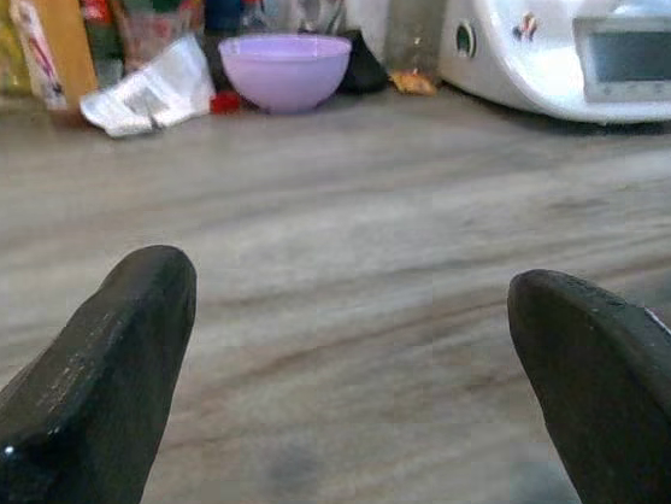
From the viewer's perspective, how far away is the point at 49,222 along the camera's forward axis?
0.306 m

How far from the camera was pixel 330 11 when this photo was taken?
58.8cm

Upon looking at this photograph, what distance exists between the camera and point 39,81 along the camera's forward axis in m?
0.447

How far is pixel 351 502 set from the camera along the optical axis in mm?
154

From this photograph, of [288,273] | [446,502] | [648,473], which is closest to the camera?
[648,473]

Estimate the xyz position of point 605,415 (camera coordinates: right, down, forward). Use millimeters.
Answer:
(39, 24, 72)

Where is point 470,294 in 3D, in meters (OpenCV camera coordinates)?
(0.067, 0.021, 0.246)

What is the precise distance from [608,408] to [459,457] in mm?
108

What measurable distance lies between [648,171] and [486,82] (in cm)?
17.6

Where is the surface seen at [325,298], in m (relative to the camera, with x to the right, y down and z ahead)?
(-0.005, 0.023, 0.242)

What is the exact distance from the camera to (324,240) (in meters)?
0.290

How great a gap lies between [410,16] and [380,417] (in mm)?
568

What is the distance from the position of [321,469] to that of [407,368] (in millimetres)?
58

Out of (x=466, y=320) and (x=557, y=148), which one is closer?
(x=466, y=320)

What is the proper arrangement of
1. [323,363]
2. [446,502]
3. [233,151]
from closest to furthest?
[446,502] → [323,363] → [233,151]

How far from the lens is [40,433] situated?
54 mm

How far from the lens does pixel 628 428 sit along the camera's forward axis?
0.067m

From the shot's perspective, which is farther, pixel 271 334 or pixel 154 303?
pixel 271 334

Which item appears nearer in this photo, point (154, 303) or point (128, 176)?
point (154, 303)

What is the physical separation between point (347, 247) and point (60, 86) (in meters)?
0.336

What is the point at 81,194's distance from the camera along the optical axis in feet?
1.122

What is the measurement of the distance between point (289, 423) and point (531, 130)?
0.396 m

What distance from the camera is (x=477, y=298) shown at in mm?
244
